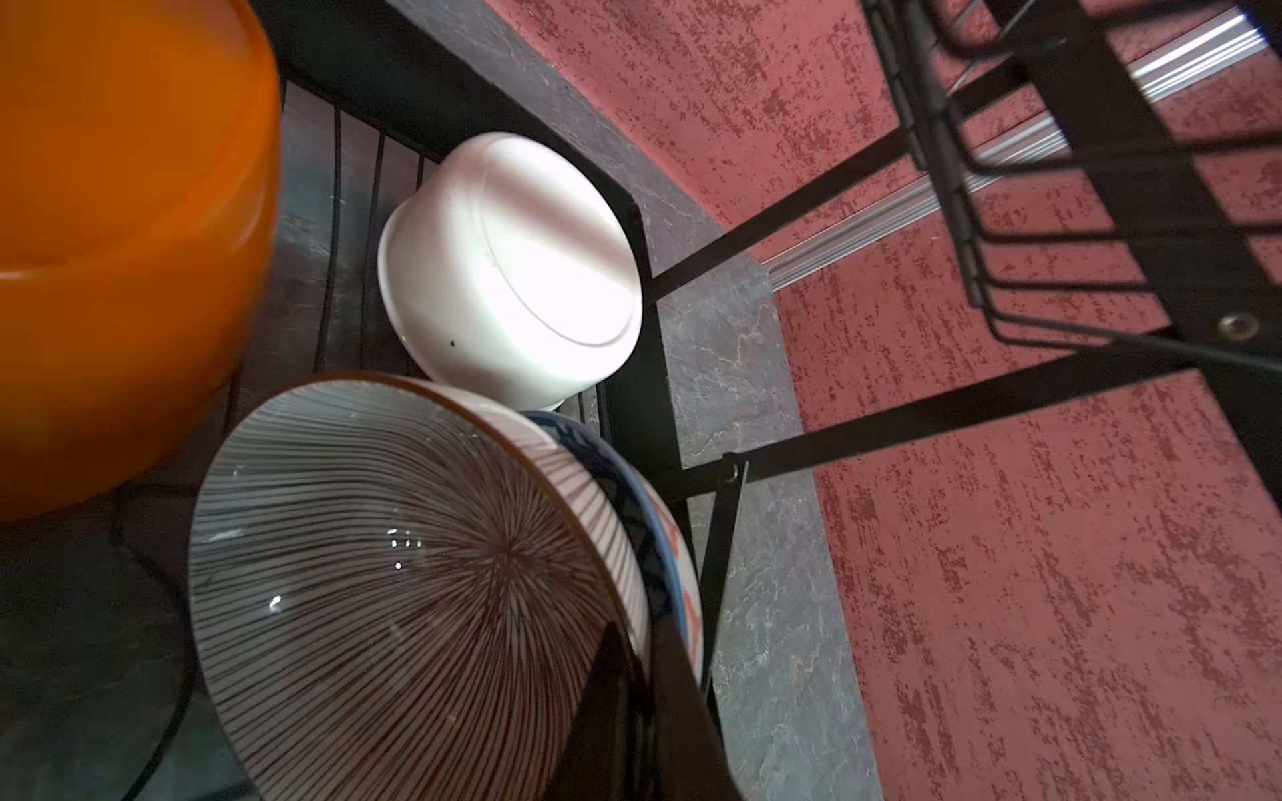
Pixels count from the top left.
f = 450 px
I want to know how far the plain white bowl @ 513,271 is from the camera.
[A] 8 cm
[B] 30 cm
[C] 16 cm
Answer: [C]
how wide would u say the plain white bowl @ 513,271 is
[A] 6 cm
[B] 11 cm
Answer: [B]
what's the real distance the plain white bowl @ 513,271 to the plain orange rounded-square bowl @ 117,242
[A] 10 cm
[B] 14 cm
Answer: [A]
